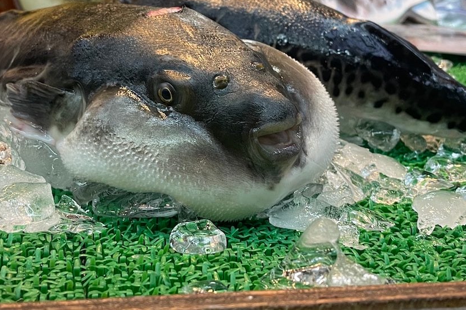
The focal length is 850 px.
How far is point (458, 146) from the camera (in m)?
0.610
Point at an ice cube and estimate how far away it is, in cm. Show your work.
Position in the image: (133, 204)
Edges: (92, 202), (178, 207)
Apparent size = √((178 - 92)² + (207 - 202)²) = 86 px
Real size ≈ 4.7 cm
Depth = focal length · real size / apparent size = 850 · 4.7 / 86 = 46.5 cm
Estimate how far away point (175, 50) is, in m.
0.466
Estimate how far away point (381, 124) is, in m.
0.612
